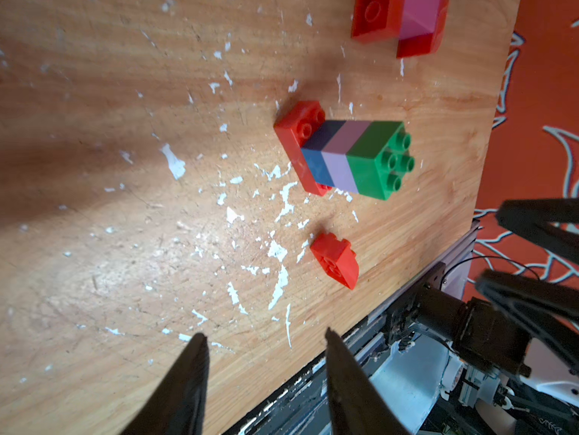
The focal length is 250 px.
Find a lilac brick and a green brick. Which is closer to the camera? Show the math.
Lilac brick: pixel (348, 134), depth: about 16.3 cm
Green brick: pixel (381, 160), depth: about 14.3 cm
Compare the depths: 14.3 < 16.3
Closer: green brick
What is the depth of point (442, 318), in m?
0.420
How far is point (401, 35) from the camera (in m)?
0.242
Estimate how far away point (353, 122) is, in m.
0.168
